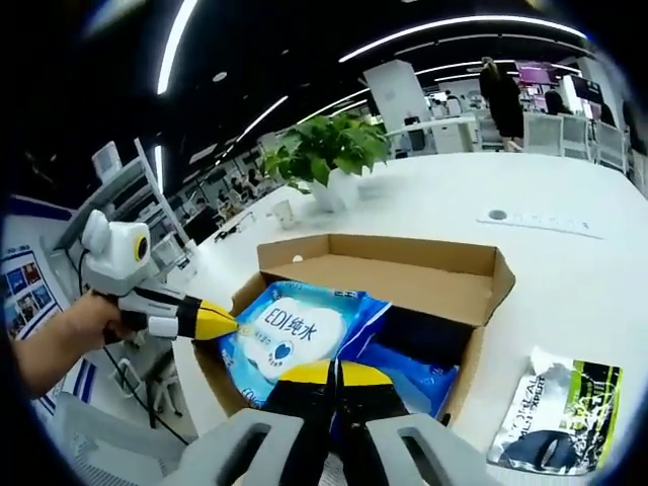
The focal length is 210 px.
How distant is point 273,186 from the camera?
4778 millimetres

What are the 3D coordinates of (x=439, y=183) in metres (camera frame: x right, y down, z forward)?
(0.308, -0.222, 0.540)

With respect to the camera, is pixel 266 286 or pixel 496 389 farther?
pixel 266 286

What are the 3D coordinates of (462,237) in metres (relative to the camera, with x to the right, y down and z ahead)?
(0.222, -0.040, 0.323)

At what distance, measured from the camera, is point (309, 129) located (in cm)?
46.0

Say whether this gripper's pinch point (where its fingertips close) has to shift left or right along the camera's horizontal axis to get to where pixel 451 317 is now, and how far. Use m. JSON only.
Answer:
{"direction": "right", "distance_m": 0.071}

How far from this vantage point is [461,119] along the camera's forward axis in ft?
6.828

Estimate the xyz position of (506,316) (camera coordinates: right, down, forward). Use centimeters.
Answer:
(19.9, 6.4, 18.1)

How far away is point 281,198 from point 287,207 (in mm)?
590

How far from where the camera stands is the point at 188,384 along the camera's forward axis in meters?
0.281

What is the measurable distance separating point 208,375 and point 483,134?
10.628 ft

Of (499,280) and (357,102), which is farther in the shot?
(357,102)

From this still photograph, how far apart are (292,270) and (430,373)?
220 mm

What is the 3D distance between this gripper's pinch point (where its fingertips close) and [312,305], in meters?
0.061

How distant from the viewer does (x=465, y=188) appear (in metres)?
0.460

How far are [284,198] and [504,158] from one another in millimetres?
1143

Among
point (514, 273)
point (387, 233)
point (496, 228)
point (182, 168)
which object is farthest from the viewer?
point (182, 168)

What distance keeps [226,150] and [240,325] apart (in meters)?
6.759

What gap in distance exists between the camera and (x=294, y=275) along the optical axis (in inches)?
10.51

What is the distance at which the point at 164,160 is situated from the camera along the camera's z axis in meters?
3.463

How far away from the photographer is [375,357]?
174 millimetres

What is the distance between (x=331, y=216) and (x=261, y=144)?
20.558 feet

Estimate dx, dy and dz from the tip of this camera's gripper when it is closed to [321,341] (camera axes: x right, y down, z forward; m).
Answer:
(-0.020, 0.001, 0.014)

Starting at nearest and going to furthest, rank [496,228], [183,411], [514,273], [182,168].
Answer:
1. [514,273]
2. [496,228]
3. [183,411]
4. [182,168]

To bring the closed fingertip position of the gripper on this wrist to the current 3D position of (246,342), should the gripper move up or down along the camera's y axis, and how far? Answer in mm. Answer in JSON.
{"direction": "down", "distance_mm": 20}

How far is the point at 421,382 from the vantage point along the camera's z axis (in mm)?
135

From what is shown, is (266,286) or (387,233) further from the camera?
(387,233)
